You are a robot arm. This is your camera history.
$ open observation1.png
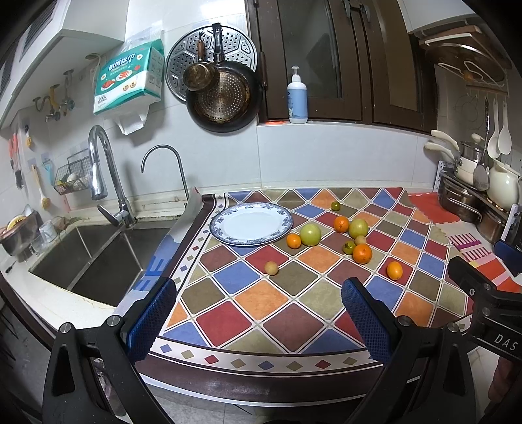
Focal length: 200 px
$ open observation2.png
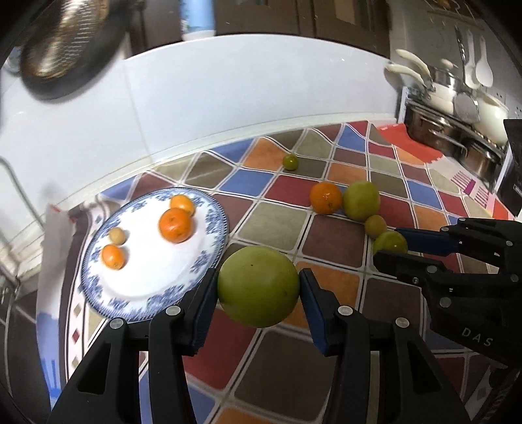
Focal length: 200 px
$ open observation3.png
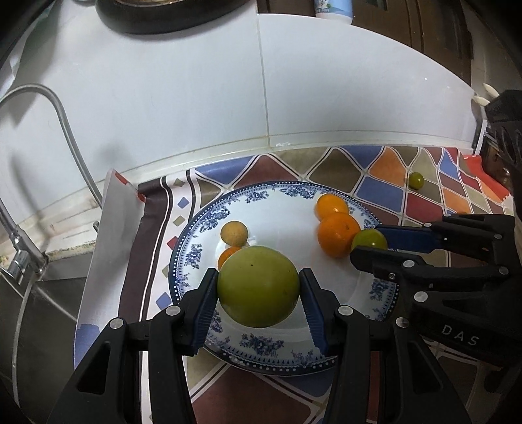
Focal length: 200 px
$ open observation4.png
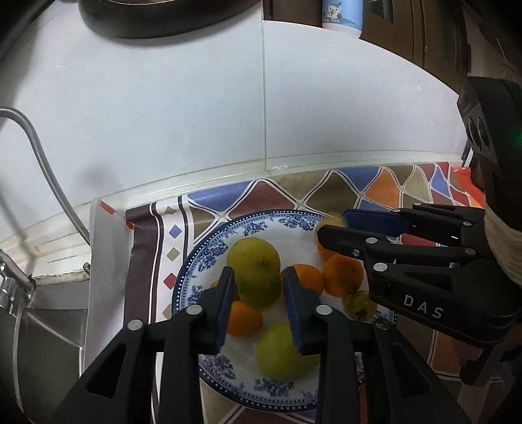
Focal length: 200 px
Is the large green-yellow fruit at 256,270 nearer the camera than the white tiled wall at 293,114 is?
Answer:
Yes
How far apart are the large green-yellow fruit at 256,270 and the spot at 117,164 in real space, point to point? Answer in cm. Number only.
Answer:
21.3
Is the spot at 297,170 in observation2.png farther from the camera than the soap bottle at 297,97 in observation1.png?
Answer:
No
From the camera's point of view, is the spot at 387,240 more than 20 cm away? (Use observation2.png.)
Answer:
No
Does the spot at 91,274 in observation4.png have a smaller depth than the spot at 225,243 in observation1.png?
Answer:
Yes
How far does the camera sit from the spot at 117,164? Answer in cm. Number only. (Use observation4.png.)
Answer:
19.9
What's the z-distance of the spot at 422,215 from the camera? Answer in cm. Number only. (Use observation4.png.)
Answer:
10.9
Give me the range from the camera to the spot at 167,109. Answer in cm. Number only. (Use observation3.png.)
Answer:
21.2
